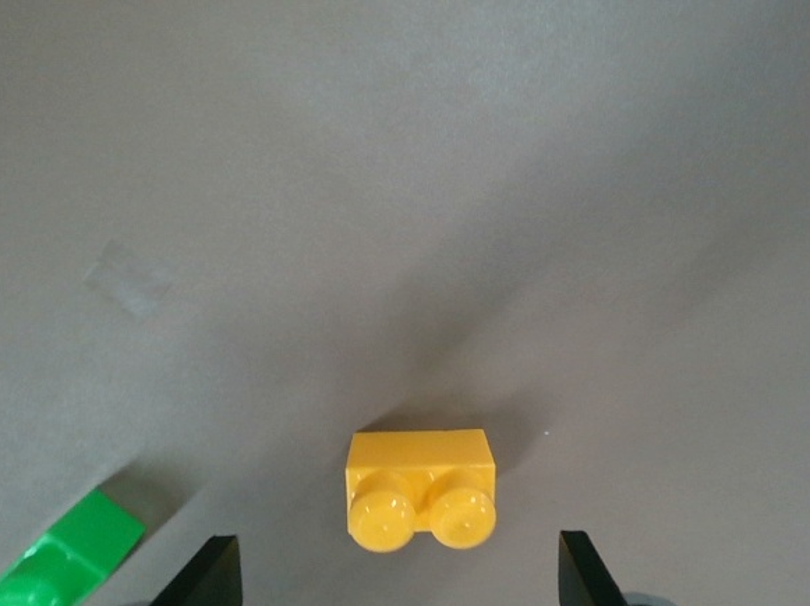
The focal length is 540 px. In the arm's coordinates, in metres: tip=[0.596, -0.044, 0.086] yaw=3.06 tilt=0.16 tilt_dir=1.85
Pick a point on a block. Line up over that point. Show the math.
Block: at (411, 481)
Where the gripper would land: (402, 433)
Gap right in the picture ≈ 0.004 m
Gap up in the picture ≈ -0.012 m
Picture right, in the arm's axes = (cos(yaw), sin(yaw)) = (cos(3.06), sin(3.06)) = (-0.997, 0.082)
Picture up, in the arm's axes = (-sin(yaw), cos(yaw)) = (-0.082, -0.997)
Move = gap right × picture right + gap up × picture up = 0.004 × (-0.997, 0.082) + (-0.012) × (-0.082, -0.997) = (-0.003, 0.012) m
Goal = tip + move = (0.596, -0.044) + (-0.003, 0.012) = (0.593, -0.032) m
Distance to move = √((-0.003)² + 0.012²) = 0.012 m
Lined up before the move (within 0.02 m)? 0.012 < 0.02, so yes
